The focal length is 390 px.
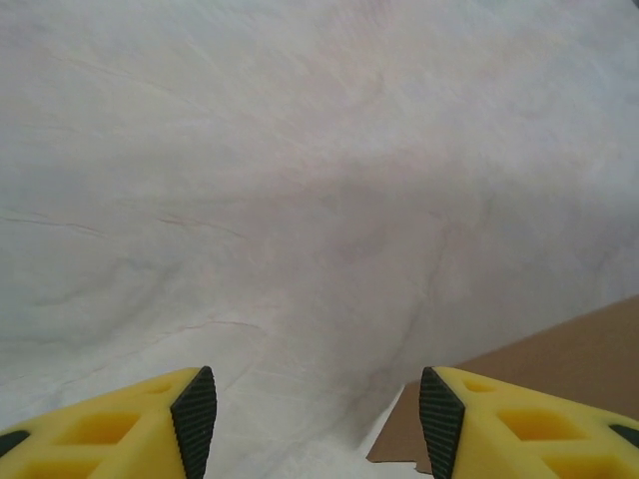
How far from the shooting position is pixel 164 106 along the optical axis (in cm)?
25.5

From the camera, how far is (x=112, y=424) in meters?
0.070

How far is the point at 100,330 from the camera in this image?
0.192m

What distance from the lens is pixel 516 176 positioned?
348mm

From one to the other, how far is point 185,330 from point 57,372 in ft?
0.193

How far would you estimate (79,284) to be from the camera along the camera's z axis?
19.7 centimetres

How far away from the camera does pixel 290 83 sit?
0.300m

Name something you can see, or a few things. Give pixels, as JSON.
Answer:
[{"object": "paper box", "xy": [559, 349]}]

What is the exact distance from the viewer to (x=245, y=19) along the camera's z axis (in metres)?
0.311

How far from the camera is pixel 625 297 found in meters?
0.330

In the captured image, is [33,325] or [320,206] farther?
[320,206]

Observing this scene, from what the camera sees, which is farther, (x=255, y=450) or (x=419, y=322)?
(x=419, y=322)

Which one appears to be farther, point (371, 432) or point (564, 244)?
point (564, 244)

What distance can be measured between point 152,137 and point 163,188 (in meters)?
0.037

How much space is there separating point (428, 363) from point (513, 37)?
403 millimetres

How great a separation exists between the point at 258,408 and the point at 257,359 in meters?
0.025

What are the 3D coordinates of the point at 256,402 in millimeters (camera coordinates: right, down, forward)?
(-30, 84, 202)

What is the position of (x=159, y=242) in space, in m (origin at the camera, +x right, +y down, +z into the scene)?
(-0.086, 0.001, 0.219)
